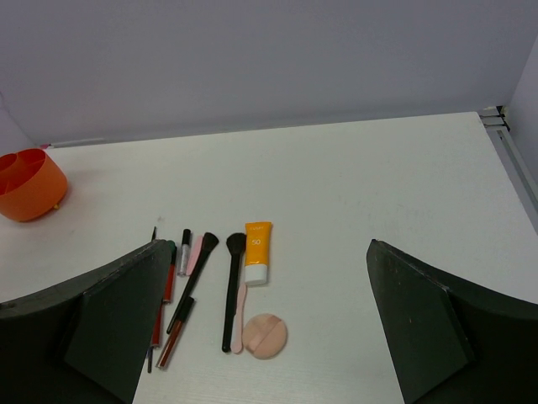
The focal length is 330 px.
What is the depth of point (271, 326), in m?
0.445
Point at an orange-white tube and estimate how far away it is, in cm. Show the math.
Location: (258, 231)
Edges: (246, 253), (268, 254)
Span in pixels = √((268 - 246)² + (254 - 253)²) = 22 px
True span ≈ 3.5 cm
Depth = focal length × true span / span in pixels = 330 × 3.5 / 22 = 52.5 cm
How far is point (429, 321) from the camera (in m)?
0.090
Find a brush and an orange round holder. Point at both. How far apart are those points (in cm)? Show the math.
Brush: at (236, 243), depth ≈ 54.0 cm
Orange round holder: at (32, 181), depth ≈ 64.2 cm
Offset across the image ≈ 42.4 cm
Depth offset = 64.2 - 54.0 = 10.2 cm
Total distance = √(offset across the image² + depth offset²) = √(42.4² + 10.2²) = 43.6 cm
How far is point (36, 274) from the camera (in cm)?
60.0
